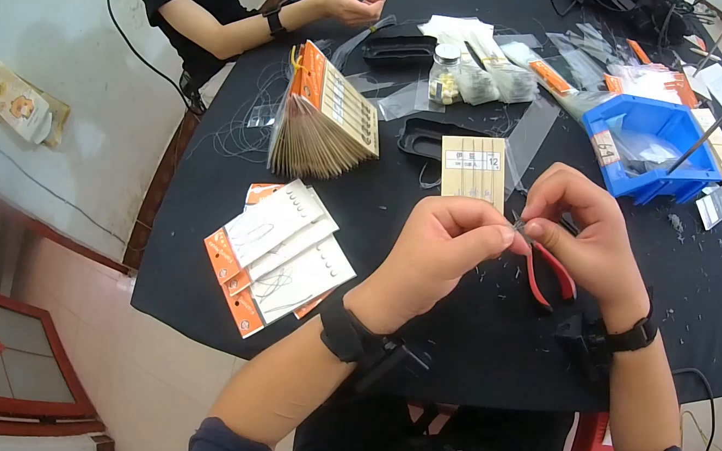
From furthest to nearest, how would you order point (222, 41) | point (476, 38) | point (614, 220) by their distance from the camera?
point (222, 41), point (476, 38), point (614, 220)

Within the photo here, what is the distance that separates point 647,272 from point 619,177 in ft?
0.41

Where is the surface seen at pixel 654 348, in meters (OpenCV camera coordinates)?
(0.252, 0.109, 0.192)

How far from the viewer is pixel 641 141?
0.31 meters

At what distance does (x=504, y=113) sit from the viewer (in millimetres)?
395

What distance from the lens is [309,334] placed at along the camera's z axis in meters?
0.26

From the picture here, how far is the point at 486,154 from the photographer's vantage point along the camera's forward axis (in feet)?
1.11

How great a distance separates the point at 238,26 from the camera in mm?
481

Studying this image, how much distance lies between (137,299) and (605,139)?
2.092ft

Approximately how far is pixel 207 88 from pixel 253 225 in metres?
0.55

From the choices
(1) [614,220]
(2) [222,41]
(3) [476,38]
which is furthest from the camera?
(2) [222,41]

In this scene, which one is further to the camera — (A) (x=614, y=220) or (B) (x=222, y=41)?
(B) (x=222, y=41)

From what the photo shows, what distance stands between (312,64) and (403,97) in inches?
6.65

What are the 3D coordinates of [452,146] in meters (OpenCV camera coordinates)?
(0.098, -0.087, 0.348)

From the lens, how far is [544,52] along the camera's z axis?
17.03 inches

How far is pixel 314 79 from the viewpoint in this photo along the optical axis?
0.962 ft

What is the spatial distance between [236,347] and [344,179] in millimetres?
226

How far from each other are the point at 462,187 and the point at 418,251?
146mm

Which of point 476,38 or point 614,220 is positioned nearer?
point 614,220

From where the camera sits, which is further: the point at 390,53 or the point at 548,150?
the point at 390,53

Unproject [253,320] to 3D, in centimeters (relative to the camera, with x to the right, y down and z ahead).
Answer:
(-11.6, 10.0, 33.4)

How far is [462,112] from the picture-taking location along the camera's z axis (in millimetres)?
402

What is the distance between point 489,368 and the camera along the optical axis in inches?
11.69
